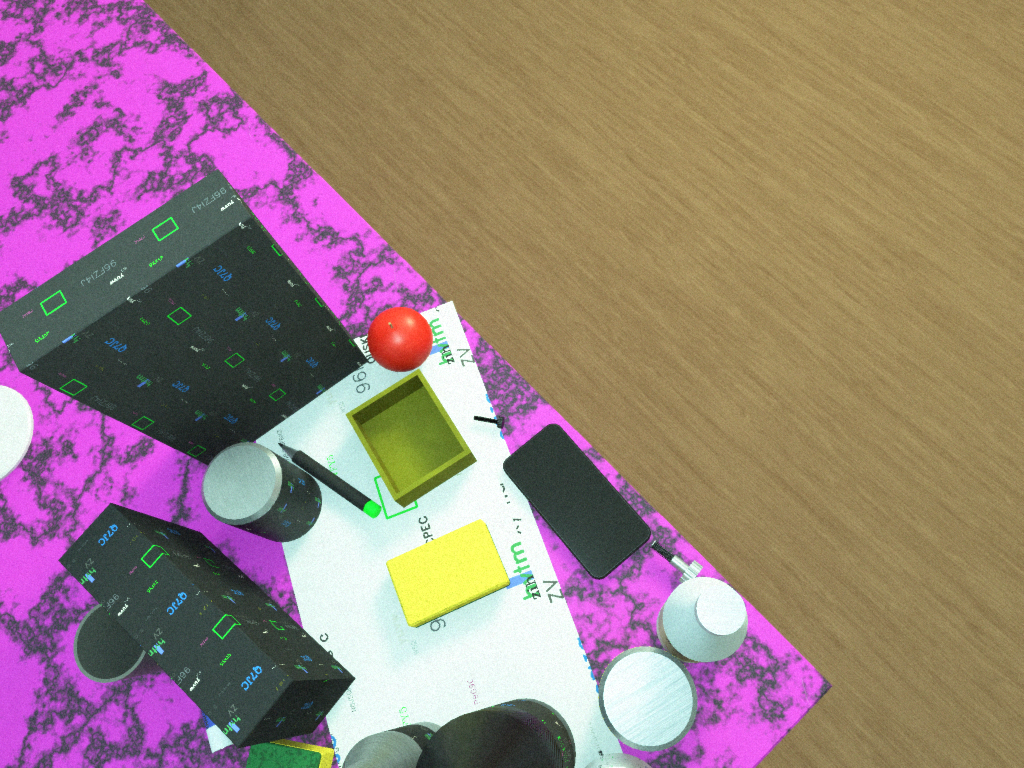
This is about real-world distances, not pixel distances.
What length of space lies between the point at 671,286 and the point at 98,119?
3.890ft

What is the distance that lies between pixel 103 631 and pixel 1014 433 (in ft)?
5.350

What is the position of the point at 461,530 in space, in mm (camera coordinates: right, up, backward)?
(-47, -137, -745)

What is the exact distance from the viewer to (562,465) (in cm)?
77.1

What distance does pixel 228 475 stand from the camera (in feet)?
2.301

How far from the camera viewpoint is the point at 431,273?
1880mm

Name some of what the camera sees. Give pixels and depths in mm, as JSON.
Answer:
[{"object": "box", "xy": [185, 327], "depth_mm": 624}]

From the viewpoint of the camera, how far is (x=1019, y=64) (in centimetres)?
187.1

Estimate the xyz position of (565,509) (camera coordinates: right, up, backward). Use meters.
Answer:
(0.051, -0.119, -0.757)

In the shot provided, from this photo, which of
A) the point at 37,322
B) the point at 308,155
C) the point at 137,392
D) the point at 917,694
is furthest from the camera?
the point at 308,155

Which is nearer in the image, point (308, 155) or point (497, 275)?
point (497, 275)

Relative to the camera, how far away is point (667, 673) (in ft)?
1.979

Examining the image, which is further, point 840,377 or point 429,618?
point 840,377

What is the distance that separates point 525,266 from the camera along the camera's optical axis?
1855 mm

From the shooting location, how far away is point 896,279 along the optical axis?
1732mm

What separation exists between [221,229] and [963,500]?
1513 millimetres

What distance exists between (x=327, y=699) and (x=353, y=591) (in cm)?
10.1

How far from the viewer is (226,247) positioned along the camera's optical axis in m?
0.582
